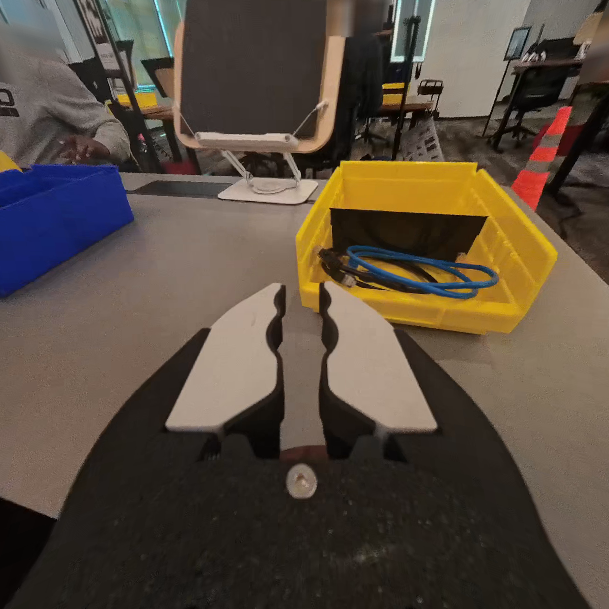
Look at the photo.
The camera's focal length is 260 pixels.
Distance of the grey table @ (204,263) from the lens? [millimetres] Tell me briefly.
The distance between the lens and the grey table @ (204,263) is 408 millimetres.
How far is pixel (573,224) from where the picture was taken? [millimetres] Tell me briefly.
In this image, the depth of pixel (573,224) is roughly 1829 millimetres.
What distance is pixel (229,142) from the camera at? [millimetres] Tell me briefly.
The distance between the lens and pixel (229,142) is 503 millimetres.
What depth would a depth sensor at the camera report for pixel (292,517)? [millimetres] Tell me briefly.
In this image, the depth of pixel (292,517) is roughly 45 millimetres.
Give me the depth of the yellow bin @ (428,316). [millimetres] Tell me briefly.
The distance from the camera to the yellow bin @ (428,316) is 248 millimetres.
